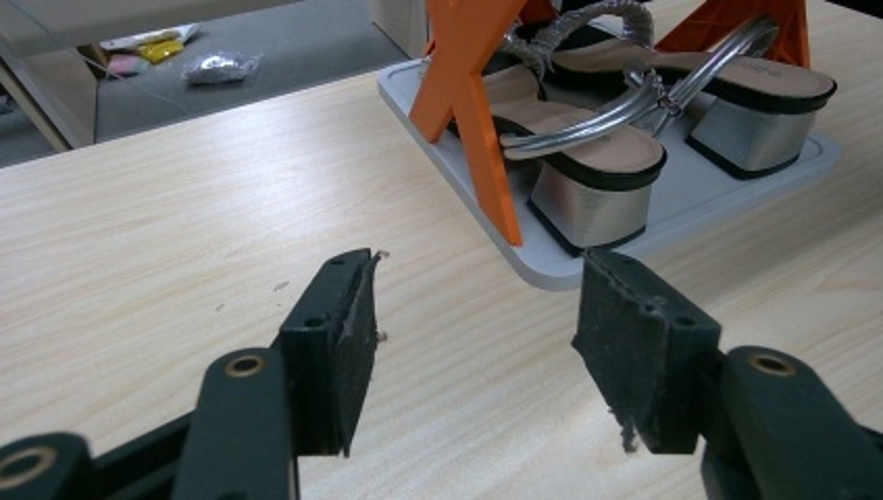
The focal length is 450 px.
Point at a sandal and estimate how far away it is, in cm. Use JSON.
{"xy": [602, 165], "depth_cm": 20.9}
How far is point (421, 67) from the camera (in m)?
0.380
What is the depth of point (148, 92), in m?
1.729
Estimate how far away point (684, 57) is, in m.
0.310
